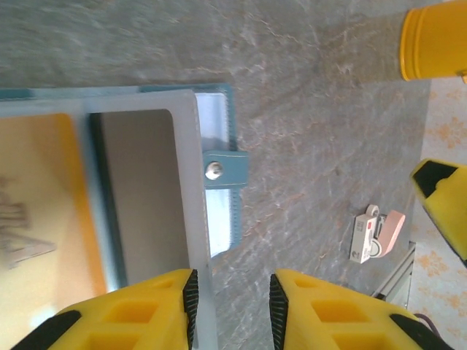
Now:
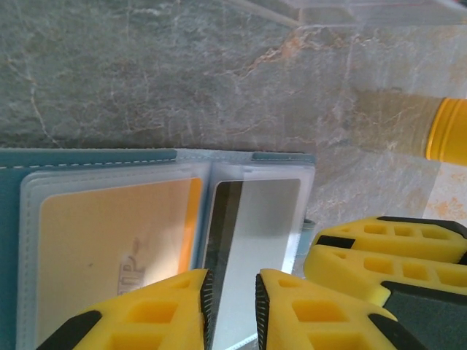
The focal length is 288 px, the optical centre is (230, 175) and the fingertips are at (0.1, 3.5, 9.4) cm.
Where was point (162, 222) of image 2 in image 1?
[30, 156]
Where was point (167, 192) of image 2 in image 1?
[22, 128]
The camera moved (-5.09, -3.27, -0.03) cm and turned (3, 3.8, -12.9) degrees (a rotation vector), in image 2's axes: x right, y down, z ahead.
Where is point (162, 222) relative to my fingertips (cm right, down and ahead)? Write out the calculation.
Match in image 1: (30, 156)
Lens distortion: small
Corrected for the turn = (30, 156) rotated by (-3, -3.8, 12.9) degrees = (10, 122)
Parallax in x = 10 - 162 = -152 px
Pixels from centre = 10 - 230 = -220 px
Depth = (focal length * move right - pixels from centre * move ahead) / parallax = (288 * (-5.09) - (-220) * (-0.03)) / (-152) = (-1465.92 - 6.6) / (-152) = -1472.52 / (-152) = 9.7 cm
Right of the camera = (x - centre x) * depth / focal length = (162 - 230) * 9.7 / 288 = -2.3 cm
Down from the camera = (y - centre y) * depth / focal length = (222 - 175) * 9.7 / 288 = 1.6 cm
From the fingertips = (right, down, depth) - fingertips = (-2.3, 1.6, 9.7) - (0.1, 3.5, 9.4) = (-2.4, -1.9, 0.3) cm
Between the fingers? maybe
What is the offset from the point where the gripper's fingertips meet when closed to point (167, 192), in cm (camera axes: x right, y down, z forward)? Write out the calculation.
Match in image 1: (22, 128)
Lens distortion: small
Corrected for the turn = (22, 128) rotated by (-3, -3.8, 12.9) degrees = (9, 92)
Parallax in x = 9 - 167 = -158 px
Pixels from centre = 9 - 230 = -221 px
Depth = (focal length * move right - pixels from centre * move ahead) / parallax = (288 * (-5.09) - (-221) * (-0.03)) / (-158) = (-1465.92 - 6.63) / (-158) = -1472.55 / (-158) = 9.3 cm
Right of the camera = (x - centre x) * depth / focal length = (167 - 230) * 9.3 / 288 = -2.0 cm
Down from the camera = (y - centre y) * depth / focal length = (192 - 175) * 9.3 / 288 = 0.5 cm
From the fingertips = (right, down, depth) - fingertips = (-2.0, 0.5, 9.3) - (0.1, 3.5, 9.4) = (-2.1, -3.0, -0.1) cm
Between the fingers? no
